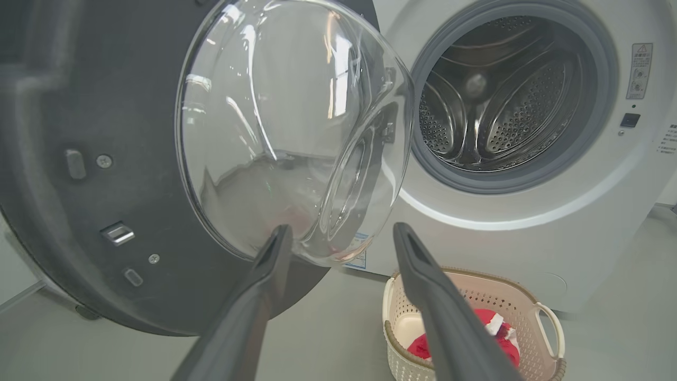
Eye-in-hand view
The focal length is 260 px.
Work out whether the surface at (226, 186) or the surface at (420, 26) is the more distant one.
The surface at (420, 26).

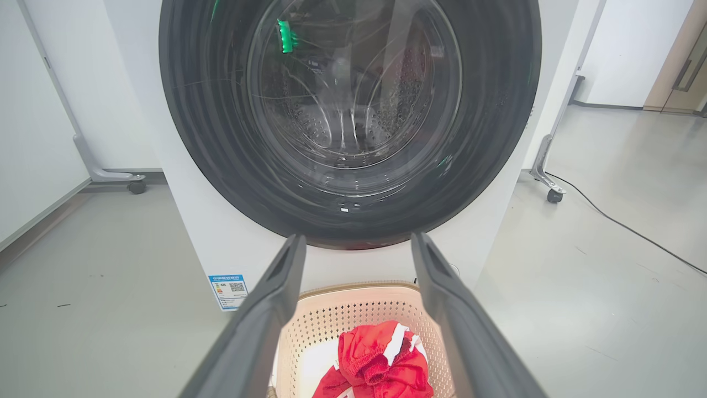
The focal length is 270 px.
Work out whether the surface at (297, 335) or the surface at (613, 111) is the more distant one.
The surface at (613, 111).

